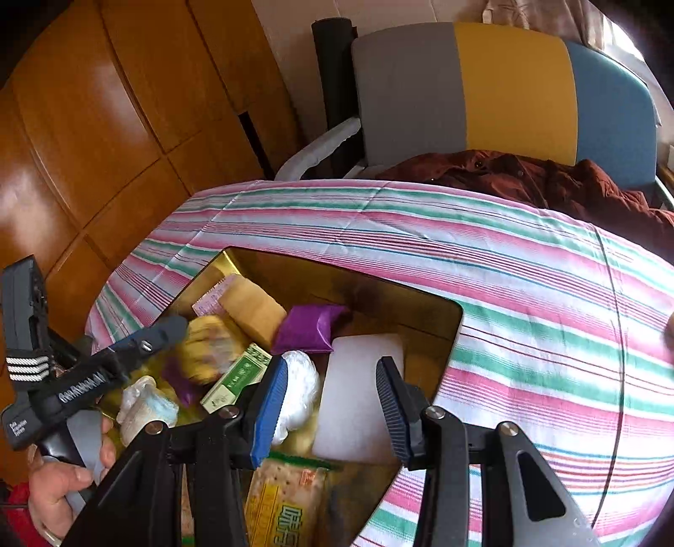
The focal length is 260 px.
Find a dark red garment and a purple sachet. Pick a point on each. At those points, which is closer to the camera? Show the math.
Dark red garment: pixel (476, 169), depth ≈ 43.9 cm
Purple sachet: pixel (305, 331), depth ≈ 20.8 cm
Depths: 20.8 < 43.9
Closer: purple sachet
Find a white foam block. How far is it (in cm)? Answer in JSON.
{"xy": [352, 431], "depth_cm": 15.2}
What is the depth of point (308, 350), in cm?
20.5
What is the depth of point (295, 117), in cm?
112.7
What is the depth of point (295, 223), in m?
0.376
